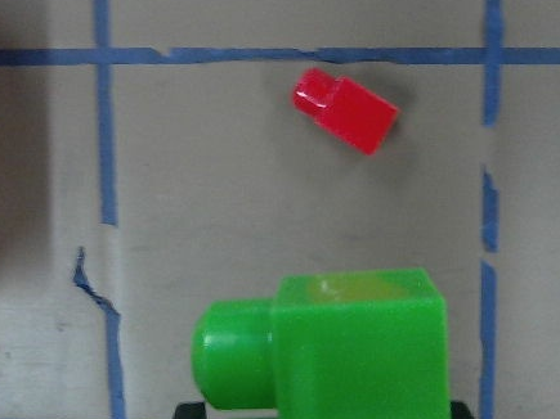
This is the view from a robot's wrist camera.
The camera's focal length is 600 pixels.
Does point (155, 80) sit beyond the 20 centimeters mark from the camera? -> Yes.
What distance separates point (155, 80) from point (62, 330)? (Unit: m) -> 0.171
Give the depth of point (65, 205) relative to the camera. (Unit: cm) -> 37.6
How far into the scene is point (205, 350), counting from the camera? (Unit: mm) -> 142
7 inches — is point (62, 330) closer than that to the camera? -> No.
